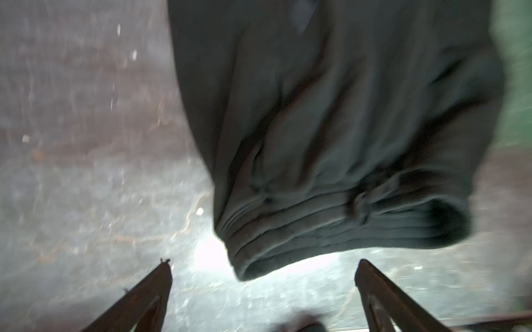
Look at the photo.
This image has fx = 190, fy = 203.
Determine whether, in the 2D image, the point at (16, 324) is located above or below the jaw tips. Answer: In the 2D image, the point at (16, 324) is below the jaw tips.
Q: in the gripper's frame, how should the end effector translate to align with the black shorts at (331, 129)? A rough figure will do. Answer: Right 3 inches, up 1 inch.
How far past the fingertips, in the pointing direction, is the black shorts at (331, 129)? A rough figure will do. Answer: 5 inches.
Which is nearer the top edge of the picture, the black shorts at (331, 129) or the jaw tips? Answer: The black shorts at (331, 129) is closer to the top edge than the jaw tips.
